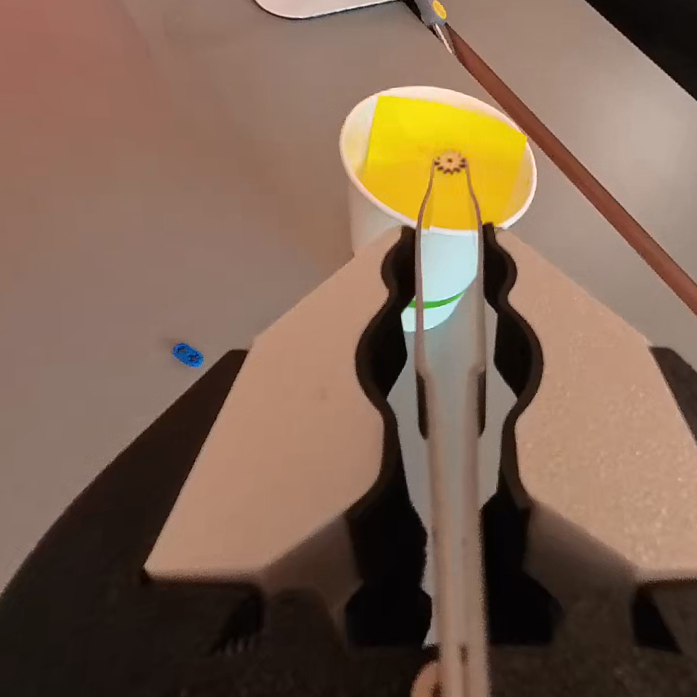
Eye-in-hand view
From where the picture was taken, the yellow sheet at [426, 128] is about 27.1 cm away.
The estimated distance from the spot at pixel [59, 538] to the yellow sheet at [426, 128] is 24.4 cm.
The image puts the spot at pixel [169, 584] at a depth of 7.0 cm.
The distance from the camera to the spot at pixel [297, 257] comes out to 35.5 cm.
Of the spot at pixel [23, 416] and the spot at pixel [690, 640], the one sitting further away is the spot at pixel [23, 416].
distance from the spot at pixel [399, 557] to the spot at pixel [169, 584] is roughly 22.5 cm
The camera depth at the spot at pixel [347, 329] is 10.1 cm.
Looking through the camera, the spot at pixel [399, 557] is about 27.9 cm away.
